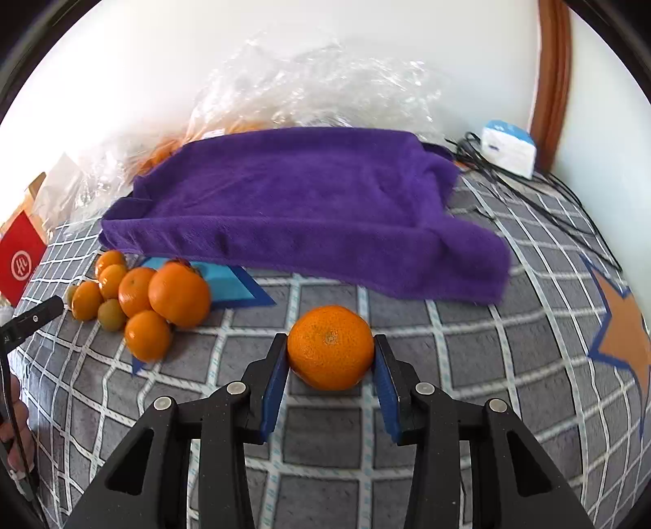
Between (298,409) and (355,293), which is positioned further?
(355,293)

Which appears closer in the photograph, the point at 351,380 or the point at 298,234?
the point at 351,380

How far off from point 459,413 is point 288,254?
0.130 metres

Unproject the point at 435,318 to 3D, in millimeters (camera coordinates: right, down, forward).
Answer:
(62, 24, 138)

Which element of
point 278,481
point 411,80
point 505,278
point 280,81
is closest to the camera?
point 278,481

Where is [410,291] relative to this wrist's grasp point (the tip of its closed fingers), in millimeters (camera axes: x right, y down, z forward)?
(47, -28, 17)

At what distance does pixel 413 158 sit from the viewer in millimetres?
213

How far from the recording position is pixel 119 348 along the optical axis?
128mm

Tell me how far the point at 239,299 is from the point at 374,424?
11.1cm

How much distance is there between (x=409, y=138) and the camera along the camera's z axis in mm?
252

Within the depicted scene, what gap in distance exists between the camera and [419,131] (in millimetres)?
322

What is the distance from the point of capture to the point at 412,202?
19.5 centimetres

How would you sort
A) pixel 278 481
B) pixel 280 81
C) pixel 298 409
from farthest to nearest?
pixel 280 81
pixel 298 409
pixel 278 481

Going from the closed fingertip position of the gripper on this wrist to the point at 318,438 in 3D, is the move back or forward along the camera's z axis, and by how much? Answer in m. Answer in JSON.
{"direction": "back", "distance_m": 0.029}

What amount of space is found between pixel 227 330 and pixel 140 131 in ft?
1.906

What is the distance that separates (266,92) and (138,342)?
40.7 centimetres

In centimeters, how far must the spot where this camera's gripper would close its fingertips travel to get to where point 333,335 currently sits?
3.3

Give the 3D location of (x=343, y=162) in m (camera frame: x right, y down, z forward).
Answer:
(0.015, -0.132, 0.268)

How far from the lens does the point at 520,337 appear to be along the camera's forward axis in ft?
0.389

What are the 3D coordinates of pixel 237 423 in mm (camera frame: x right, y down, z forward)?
(-28, 43, 62)

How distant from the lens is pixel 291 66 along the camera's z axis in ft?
0.982

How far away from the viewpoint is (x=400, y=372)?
0.273ft

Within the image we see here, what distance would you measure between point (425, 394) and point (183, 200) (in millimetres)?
289

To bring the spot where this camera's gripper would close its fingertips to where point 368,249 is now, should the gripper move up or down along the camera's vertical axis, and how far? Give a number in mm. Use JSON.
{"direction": "up", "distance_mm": 53}

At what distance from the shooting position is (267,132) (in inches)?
11.28

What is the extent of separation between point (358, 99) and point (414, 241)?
0.308 metres
